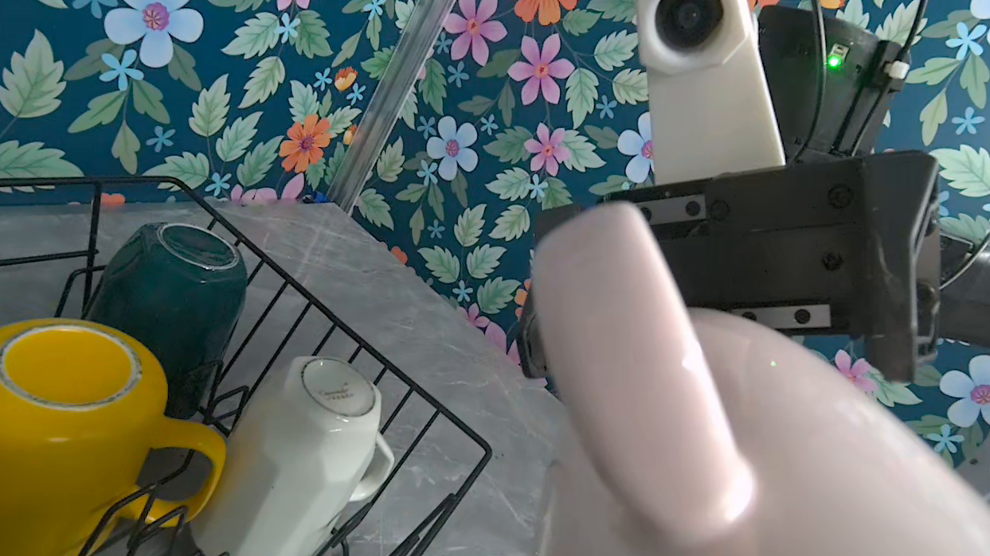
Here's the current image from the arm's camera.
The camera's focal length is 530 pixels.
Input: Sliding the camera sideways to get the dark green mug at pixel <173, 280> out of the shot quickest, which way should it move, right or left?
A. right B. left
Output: A
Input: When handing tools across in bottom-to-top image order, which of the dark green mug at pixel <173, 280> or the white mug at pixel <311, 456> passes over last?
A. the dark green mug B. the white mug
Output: A
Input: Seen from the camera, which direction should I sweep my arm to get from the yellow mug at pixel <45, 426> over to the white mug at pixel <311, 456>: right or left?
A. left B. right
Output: B
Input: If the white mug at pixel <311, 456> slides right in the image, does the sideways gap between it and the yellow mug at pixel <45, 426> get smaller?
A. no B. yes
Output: A
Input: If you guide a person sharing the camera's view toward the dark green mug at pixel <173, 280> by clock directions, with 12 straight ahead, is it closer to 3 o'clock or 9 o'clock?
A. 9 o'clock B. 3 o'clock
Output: A
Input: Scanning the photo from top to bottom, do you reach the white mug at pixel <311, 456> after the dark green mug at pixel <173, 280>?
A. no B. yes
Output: B
